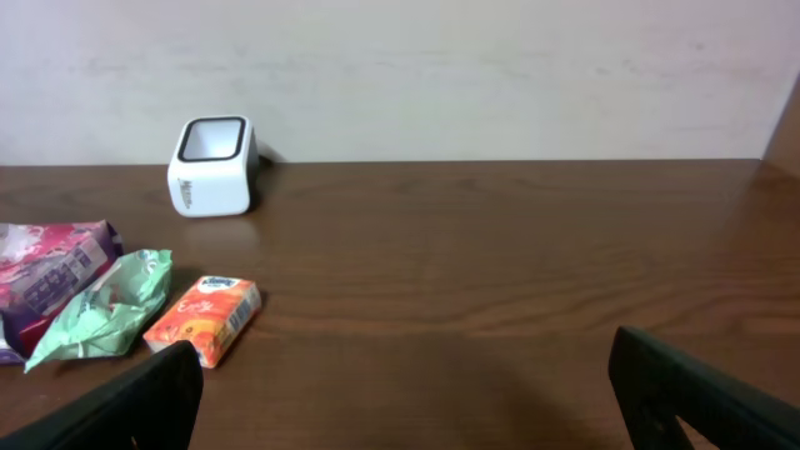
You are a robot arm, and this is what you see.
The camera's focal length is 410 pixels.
> If this photo were mirrored by mistake, on which side of the small orange tissue pack at (204, 320) would the red-blue-white foil pack at (56, 255) appear, right or left?
Right.
> In a pixel editor, which arrow, left or right, would you hold to drag a marker placed on the red-blue-white foil pack at (56, 255) over to the small orange tissue pack at (204, 320)?
Right.
> After a quarter turn clockwise of the image, which of the packet at (93, 331) or the red-blue-white foil pack at (56, 255) lies closer to the left edge?
The packet.
> Relative to the packet at (93, 331), is the camera's pointing error a leftward one?
No.
